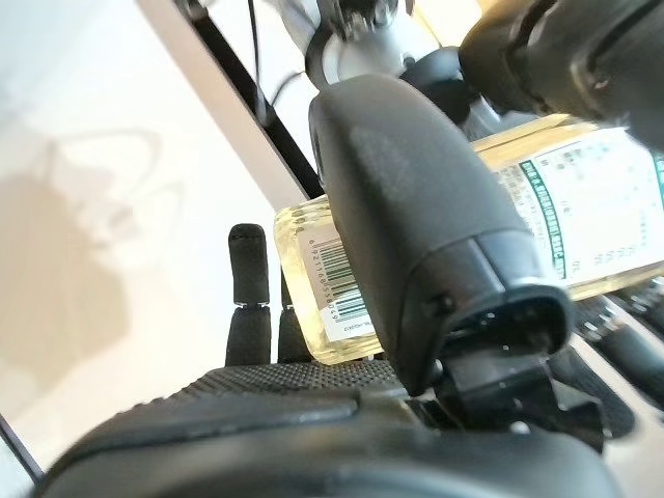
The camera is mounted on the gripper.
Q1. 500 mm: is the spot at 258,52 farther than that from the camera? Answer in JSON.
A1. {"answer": false}

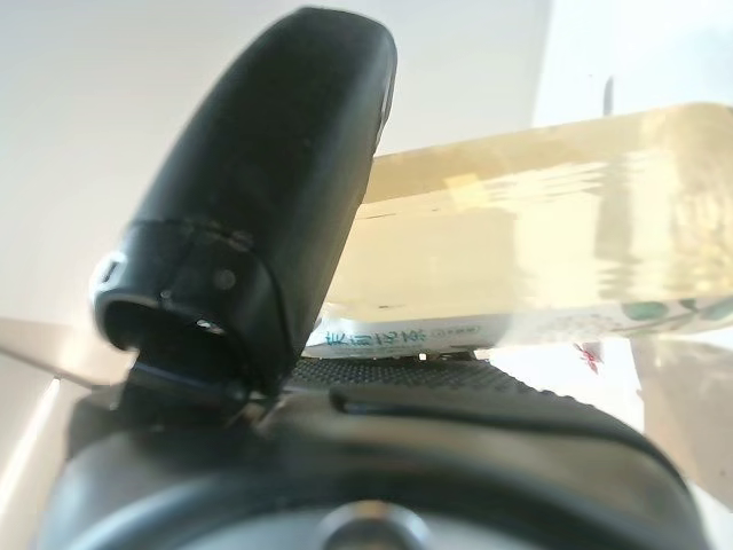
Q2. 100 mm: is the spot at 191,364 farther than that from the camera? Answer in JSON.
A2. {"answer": false}

